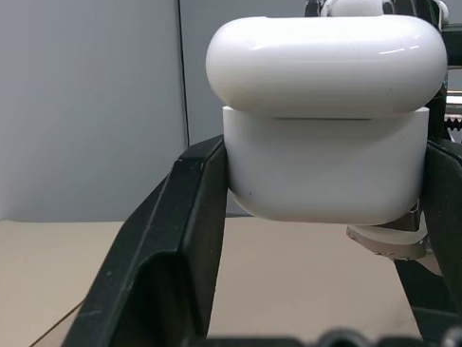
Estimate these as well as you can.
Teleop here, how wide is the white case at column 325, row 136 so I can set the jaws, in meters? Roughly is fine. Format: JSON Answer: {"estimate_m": 0.05}
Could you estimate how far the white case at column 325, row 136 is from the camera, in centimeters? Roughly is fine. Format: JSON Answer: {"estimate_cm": 9}
